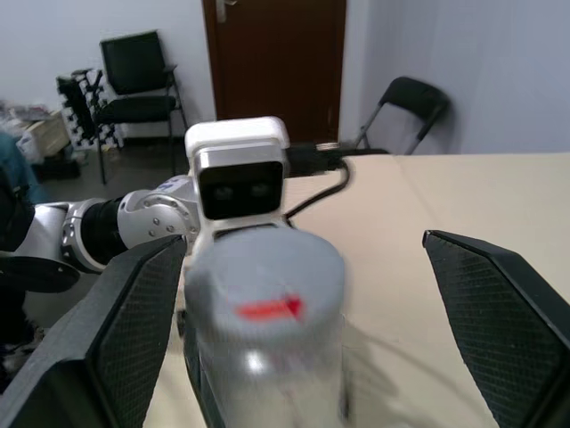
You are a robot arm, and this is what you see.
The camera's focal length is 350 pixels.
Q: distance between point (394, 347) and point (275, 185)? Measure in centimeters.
Point (394, 347) and point (275, 185) are 23.5 centimeters apart.
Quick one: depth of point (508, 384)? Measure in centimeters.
Point (508, 384) has a depth from the camera of 6.8 centimeters.
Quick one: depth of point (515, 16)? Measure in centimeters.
In this image, the depth of point (515, 16) is roughly 84.0 centimeters.
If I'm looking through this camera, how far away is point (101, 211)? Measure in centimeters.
The distance between the lens and point (101, 211) is 28.1 centimeters.
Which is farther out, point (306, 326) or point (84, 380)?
Comparing point (306, 326) with point (84, 380), the object at greater depth is point (306, 326).
